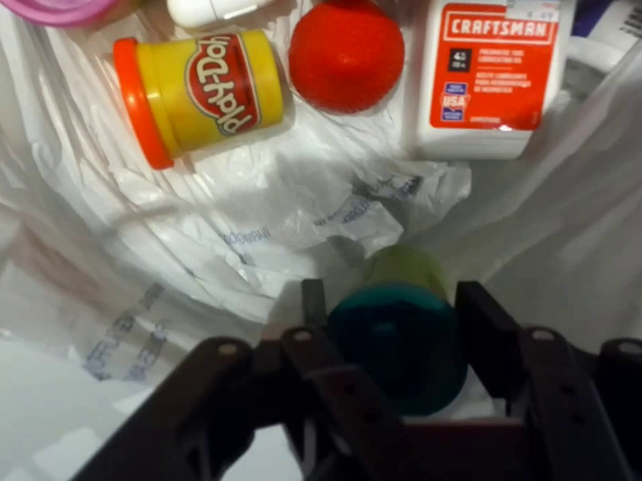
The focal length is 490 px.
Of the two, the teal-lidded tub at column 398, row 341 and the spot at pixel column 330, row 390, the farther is the teal-lidded tub at column 398, row 341.
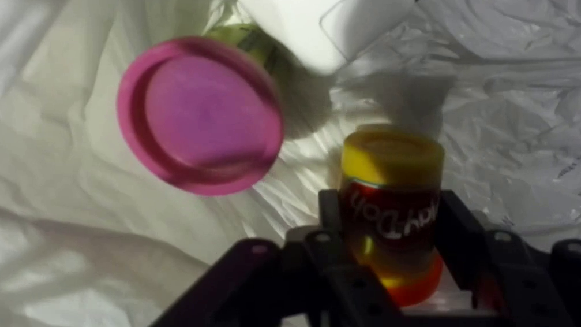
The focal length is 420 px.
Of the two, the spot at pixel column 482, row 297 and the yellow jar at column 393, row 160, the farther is the yellow jar at column 393, row 160.
